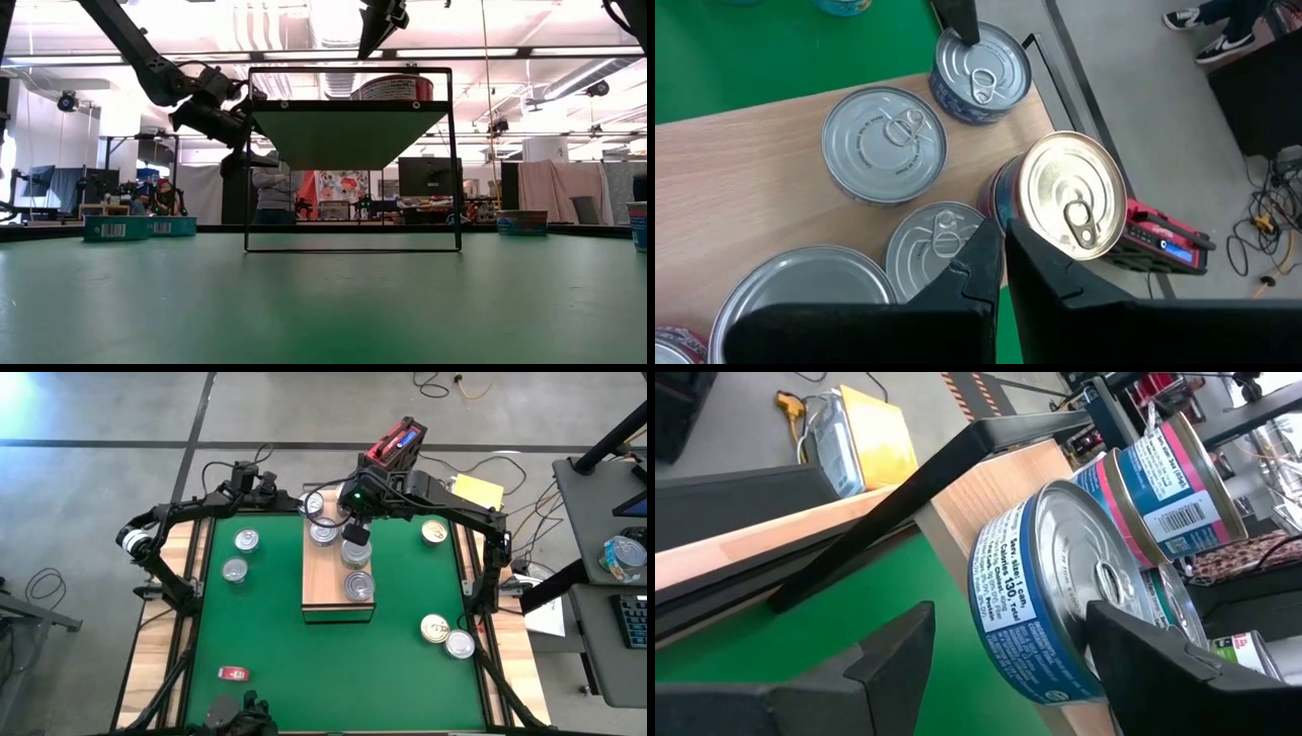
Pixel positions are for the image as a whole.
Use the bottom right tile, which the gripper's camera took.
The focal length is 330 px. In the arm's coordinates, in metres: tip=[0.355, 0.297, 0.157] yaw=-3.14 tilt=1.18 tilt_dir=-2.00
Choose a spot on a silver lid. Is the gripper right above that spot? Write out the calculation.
Silver lid: at (1061, 605)
Spot straight below the gripper: (1011, 614)
Gap right in the image: about 0.002 m
Gap up in the image: about -0.002 m
Image right, in the arm's axes = (cos(yaw), sin(yaw)) = (cos(-3.14), sin(-3.14)) = (-1.000, -0.002)
Image up, in the arm's axes = (-sin(yaw), cos(yaw)) = (0.002, -1.000)
Move = gap right * image right + gap up * image up = 0.002 * (-1.000, -0.002) + (-0.002) * (0.002, -1.000) = (-0.002, 0.002) m
New position = tip + move = (0.355, 0.297) + (-0.002, 0.002) = (0.353, 0.299) m
Distance to move = sqrt((-0.002)^2 + 0.002^2) = 0.003 m
Lined up (within 0.02 m)? 0.003 < 0.02, so yes
